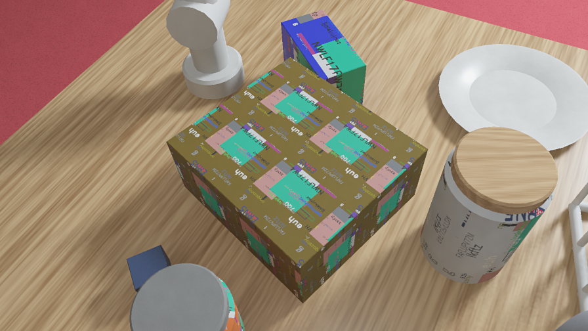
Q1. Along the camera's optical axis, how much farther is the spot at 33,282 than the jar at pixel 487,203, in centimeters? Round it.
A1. 14 cm

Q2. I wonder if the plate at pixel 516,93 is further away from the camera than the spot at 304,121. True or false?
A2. true

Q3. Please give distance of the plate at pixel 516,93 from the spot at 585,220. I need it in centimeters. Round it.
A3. 19 cm

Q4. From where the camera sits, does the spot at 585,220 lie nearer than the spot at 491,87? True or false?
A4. true

